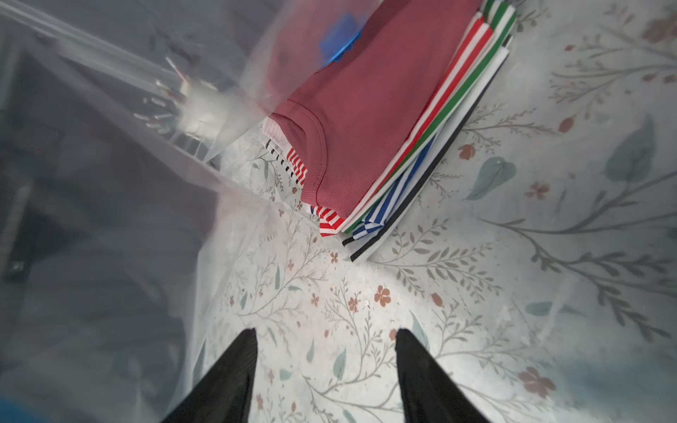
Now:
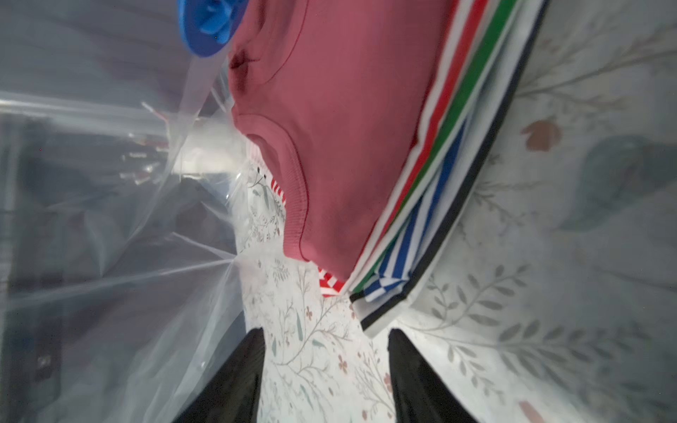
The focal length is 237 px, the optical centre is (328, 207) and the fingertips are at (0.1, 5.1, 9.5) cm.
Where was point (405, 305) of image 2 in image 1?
[376, 246]
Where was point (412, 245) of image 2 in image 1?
[390, 203]
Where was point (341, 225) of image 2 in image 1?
[351, 180]
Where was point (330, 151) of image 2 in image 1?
[349, 135]
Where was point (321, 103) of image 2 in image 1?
[348, 104]
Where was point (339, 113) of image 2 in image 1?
[361, 113]
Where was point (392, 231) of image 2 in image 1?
[382, 190]
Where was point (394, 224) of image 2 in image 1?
[384, 186]
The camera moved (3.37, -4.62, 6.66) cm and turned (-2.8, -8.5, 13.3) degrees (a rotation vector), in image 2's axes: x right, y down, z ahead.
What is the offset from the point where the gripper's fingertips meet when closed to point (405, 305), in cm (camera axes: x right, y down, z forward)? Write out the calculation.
In image 1: (376, 246)
Lens distortion: small
Corrected for the turn = (376, 246) rotated by (2.8, 8.5, -13.3) degrees = (420, 219)
Disparity in y = 219 - 305 = -86 px
Pixels from centre = 219 - 207 = 12 px
Depth = (focal length * move down - pixels from centre * move ahead) / disparity = (237 * (-4.62) - 12 * 6.66) / (-86) = (-1094.94 - 79.92) / (-86) = -1174.86 / (-86) = 13.7 cm
Right of the camera ~ 4.4 cm
Down from the camera ~ 5.3 cm
Offset = (right, down, depth) - fingertips = (4.4, 5.3, 13.7) - (0.1, 5.1, 9.5) = (4.3, 0.2, 4.2) cm
Would closing now pinch that exact spot? no
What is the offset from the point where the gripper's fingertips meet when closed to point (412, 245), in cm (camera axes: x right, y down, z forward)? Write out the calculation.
In image 1: (390, 203)
Lens distortion: small
Corrected for the turn = (390, 203) rotated by (2.8, 8.5, -13.3) degrees = (425, 172)
Disparity in y = 172 - 245 = -73 px
Pixels from centre = 172 - 207 = -35 px
Depth = (focal length * move down - pixels from centre * move ahead) / disparity = (237 * (-4.62) - (-35) * 6.66) / (-73) = (-1094.94 - (-233.1)) / (-73) = -861.84 / (-73) = 11.8 cm
Right of the camera ~ 4.1 cm
Down from the camera ~ 1.7 cm
Offset = (right, down, depth) - fingertips = (4.1, 1.7, 11.8) - (0.1, 5.1, 9.5) = (4.0, -3.4, 2.3) cm
Would closing now pinch that exact spot? no
